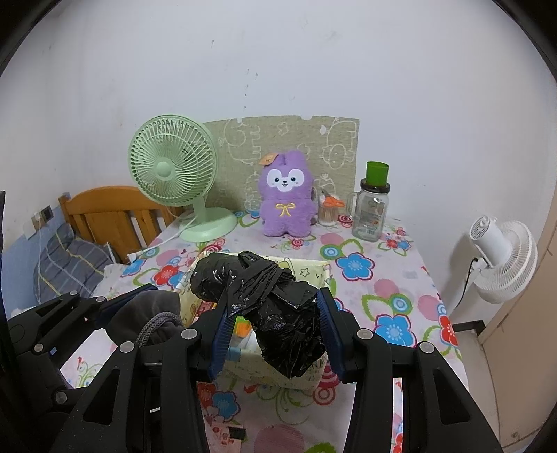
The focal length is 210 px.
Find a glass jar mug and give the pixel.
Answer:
(371, 213)

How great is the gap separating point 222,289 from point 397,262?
1.392 ft

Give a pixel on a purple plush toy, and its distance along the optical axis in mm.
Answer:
(286,199), 496 mm

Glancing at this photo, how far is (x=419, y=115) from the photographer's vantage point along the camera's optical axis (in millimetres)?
415

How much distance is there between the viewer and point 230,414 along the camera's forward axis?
195mm

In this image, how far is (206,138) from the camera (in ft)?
1.238

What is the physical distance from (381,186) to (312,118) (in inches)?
9.79

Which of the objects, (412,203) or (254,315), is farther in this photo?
(412,203)

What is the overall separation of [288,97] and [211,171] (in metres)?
0.281

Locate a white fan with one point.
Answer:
(505, 258)

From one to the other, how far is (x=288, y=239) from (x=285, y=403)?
372 millimetres

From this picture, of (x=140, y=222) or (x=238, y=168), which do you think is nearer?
(x=238, y=168)

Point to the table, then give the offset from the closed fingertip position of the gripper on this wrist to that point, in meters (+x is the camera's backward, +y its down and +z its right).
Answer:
(393, 279), offset (-0.250, 0.045, 0.233)

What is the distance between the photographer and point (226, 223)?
570 mm

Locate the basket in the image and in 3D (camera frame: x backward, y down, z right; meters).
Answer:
(313,275), at (-0.301, 0.053, 0.053)

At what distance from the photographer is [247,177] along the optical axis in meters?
0.608

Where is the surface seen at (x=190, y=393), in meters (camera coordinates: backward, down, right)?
(-0.048, 0.046, -0.026)

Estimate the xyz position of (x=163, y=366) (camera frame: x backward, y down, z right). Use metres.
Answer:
(-0.056, 0.044, -0.039)

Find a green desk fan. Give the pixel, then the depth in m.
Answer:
[174, 174], 0.390 m

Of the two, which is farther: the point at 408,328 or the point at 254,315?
the point at 408,328

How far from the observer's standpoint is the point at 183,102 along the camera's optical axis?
0.498 meters

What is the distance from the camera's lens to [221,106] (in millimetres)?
500

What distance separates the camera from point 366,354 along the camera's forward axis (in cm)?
6.4
